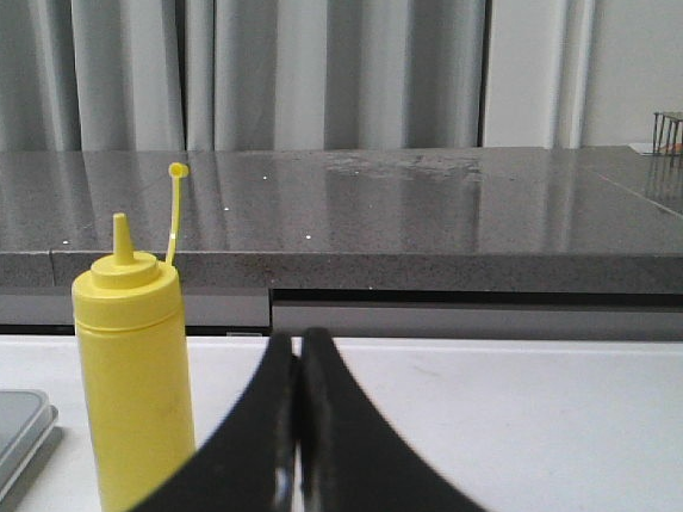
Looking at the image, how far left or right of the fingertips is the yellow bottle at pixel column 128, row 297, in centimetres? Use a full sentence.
The off-center distance of the yellow bottle at pixel column 128, row 297 from the gripper centerline is 9.9 centimetres left.

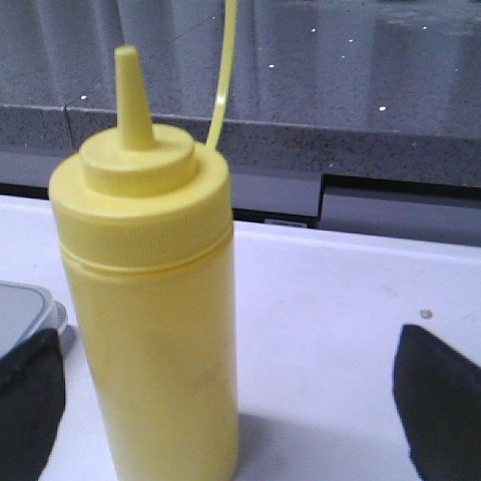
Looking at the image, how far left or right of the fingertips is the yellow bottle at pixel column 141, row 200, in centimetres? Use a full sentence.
The off-center distance of the yellow bottle at pixel column 141, row 200 from the gripper centerline is 3.0 centimetres left.

